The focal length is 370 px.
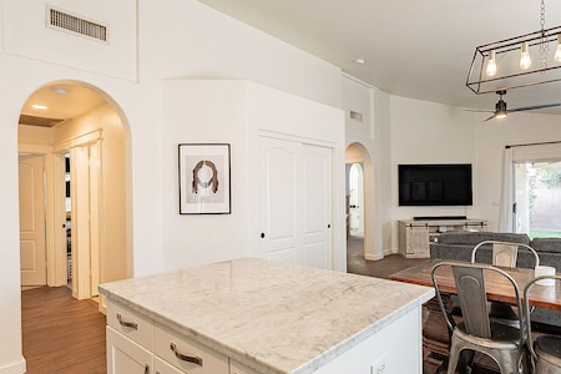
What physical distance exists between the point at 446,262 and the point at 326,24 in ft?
10.4

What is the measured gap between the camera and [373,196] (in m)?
7.16

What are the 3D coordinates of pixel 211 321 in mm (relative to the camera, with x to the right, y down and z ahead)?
(-242, 472, 1307)

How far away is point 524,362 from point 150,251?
3066 millimetres

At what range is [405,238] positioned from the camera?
749cm

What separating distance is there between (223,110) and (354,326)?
281 centimetres

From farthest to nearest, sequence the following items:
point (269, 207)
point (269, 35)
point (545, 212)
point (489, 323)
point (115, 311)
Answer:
point (545, 212)
point (269, 35)
point (269, 207)
point (489, 323)
point (115, 311)

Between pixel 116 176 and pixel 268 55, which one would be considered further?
pixel 268 55

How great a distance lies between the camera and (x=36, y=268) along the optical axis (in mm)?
5505

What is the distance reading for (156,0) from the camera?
12.1ft

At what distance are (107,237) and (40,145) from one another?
2.45m

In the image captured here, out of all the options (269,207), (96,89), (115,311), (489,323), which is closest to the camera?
(115,311)

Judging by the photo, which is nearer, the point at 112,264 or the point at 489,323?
the point at 489,323

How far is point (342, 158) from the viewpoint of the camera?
4.95 metres

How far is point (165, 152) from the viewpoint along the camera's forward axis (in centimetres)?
368

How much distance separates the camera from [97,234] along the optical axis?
4.62 metres

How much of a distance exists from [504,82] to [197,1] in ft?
14.8

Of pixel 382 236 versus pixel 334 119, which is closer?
pixel 334 119

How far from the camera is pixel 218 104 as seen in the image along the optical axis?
12.0ft

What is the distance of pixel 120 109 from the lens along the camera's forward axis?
344 centimetres

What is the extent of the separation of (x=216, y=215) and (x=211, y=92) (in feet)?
3.90

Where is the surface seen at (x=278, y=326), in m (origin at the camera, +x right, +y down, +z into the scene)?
(-0.01, 0.47, 1.26)

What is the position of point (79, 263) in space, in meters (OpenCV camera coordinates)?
(-2.61, 1.00, 4.86)
